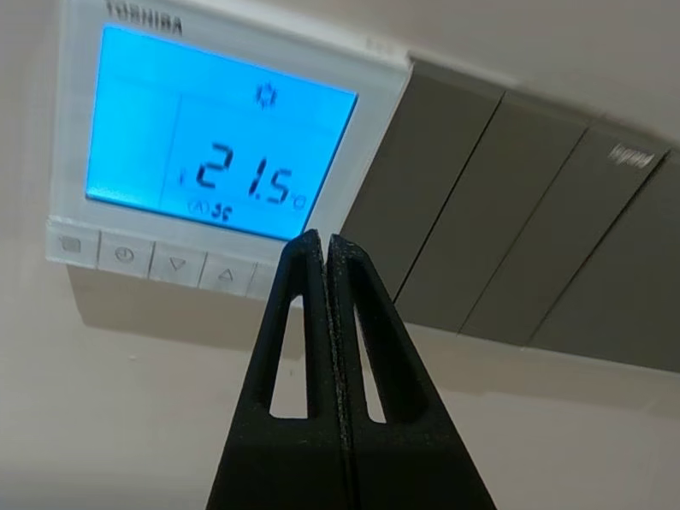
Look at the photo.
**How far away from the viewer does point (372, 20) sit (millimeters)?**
~152 millimeters

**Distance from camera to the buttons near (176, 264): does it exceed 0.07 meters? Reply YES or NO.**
YES

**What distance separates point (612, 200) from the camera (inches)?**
~7.3 inches

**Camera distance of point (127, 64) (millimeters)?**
~133 millimeters

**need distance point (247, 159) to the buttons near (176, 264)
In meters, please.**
~0.043 meters

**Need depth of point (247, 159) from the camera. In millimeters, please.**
~154 millimeters

